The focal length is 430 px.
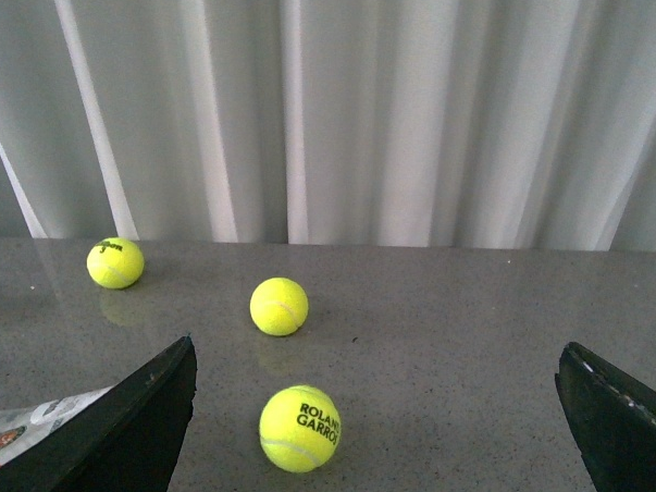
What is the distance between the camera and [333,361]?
481 millimetres

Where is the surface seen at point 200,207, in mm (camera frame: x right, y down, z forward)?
(-213, -65, 731)

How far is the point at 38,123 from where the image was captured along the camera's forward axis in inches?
25.02

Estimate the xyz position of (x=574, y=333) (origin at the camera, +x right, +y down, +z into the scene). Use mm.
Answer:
(308, 109, 529)

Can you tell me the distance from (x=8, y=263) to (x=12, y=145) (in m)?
0.174

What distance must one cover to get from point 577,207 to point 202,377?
64.0cm

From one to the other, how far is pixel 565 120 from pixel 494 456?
1.651 ft

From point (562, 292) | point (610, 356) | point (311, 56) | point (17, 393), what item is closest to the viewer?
point (17, 393)

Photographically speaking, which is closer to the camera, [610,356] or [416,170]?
[610,356]

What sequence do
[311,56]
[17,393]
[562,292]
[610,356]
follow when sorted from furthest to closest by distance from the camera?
[562,292], [311,56], [610,356], [17,393]

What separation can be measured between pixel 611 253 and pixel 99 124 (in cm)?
81.8

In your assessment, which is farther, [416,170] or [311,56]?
[416,170]

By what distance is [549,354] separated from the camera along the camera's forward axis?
1.631ft

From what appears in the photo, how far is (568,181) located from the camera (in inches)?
27.74

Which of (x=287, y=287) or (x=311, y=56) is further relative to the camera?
(x=311, y=56)

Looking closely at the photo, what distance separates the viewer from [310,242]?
28.26 inches

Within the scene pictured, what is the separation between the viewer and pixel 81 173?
0.703m

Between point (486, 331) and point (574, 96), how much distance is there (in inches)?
14.77

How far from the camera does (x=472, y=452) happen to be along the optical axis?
38.4cm

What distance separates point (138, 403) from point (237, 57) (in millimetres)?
584

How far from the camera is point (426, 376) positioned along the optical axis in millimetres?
465

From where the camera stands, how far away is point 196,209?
29.09 inches

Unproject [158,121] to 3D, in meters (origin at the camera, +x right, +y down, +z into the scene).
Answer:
(-0.255, -0.187, 0.655)
